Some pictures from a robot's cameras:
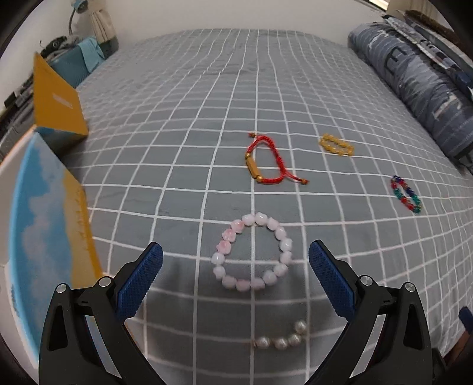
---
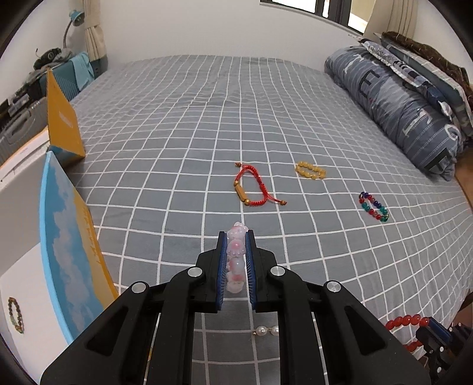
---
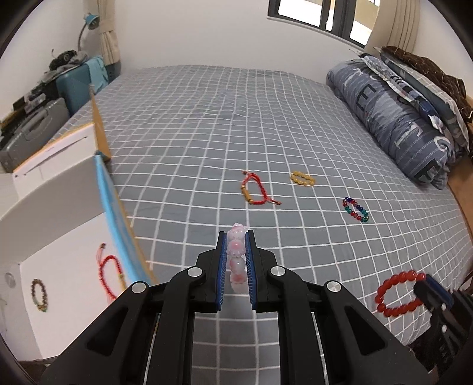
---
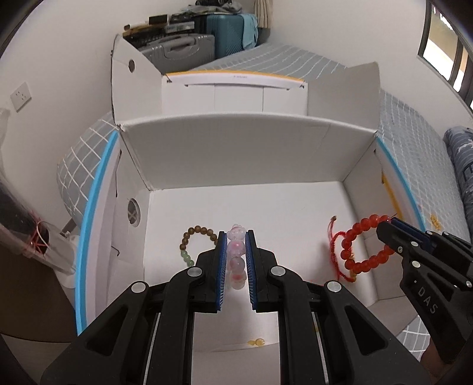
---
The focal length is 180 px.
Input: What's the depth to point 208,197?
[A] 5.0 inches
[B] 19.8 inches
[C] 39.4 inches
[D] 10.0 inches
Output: D
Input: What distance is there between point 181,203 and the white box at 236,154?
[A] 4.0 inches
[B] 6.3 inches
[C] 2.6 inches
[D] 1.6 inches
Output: A
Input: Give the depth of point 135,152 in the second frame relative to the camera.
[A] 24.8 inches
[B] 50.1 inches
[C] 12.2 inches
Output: C
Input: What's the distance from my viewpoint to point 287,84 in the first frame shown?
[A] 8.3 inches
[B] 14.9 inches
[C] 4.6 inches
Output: B
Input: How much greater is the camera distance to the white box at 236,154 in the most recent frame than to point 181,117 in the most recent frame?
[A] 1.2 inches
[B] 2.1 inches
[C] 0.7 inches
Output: B
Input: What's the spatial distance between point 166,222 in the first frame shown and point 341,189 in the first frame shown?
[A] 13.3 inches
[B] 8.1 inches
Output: B
